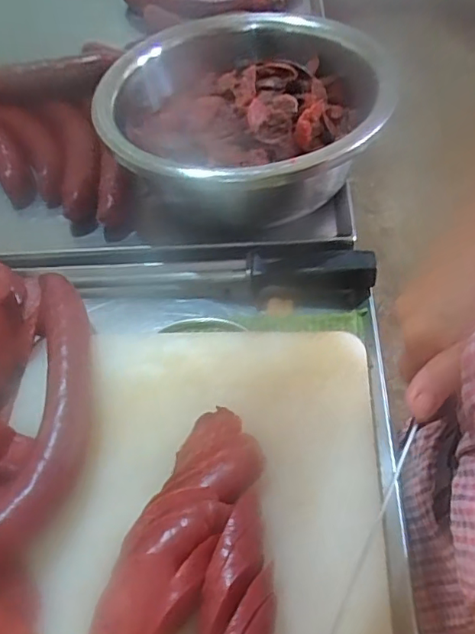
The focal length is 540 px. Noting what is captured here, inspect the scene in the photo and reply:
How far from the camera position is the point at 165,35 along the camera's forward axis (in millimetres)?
665

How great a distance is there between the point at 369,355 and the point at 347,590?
0.658 ft

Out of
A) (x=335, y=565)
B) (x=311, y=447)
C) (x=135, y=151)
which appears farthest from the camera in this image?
(x=135, y=151)

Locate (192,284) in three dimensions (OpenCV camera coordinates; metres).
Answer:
(-0.045, -0.028, 0.545)

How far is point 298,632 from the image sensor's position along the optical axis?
1.054ft

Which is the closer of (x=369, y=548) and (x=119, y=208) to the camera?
(x=369, y=548)

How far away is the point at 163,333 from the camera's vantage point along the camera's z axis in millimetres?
484

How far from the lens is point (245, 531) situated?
32.5cm

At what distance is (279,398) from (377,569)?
14.8cm

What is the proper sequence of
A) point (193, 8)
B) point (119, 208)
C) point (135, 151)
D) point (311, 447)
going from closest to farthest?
point (311, 447), point (135, 151), point (119, 208), point (193, 8)

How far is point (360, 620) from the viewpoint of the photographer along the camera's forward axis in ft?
1.067

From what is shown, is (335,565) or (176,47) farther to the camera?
(176,47)

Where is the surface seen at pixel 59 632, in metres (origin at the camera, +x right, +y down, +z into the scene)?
(-0.119, 0.211, 0.335)

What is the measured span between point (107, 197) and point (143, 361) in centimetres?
21.3

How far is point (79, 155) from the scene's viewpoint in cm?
64.2

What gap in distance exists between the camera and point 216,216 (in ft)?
1.761

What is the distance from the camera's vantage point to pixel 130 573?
322 mm

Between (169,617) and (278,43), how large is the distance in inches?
26.87

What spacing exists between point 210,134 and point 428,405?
358 mm

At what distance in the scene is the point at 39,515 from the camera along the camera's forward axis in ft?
1.196

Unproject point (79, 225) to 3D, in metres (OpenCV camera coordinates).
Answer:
(-0.171, -0.093, 0.604)

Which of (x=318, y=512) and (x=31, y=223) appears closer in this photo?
(x=318, y=512)

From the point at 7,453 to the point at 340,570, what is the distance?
0.868ft
